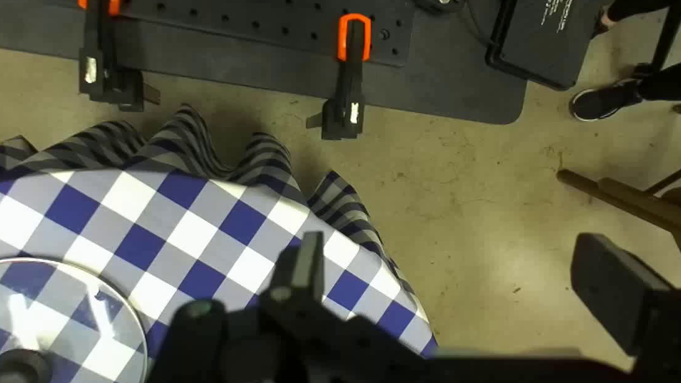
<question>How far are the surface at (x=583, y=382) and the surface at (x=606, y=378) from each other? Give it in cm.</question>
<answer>0.5</answer>
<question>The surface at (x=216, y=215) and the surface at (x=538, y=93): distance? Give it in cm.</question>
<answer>111.2</answer>
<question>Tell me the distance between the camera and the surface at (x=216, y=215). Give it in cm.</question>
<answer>53.9</answer>
